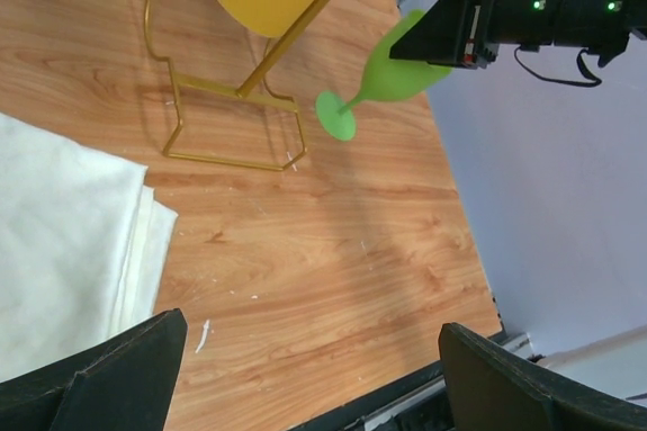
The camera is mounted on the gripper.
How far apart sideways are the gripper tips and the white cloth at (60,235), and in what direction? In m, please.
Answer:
left 0.198
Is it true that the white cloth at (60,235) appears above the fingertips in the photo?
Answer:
yes
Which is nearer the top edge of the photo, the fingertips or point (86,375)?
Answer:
the fingertips
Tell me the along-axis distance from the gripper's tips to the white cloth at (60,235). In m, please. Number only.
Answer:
0.152
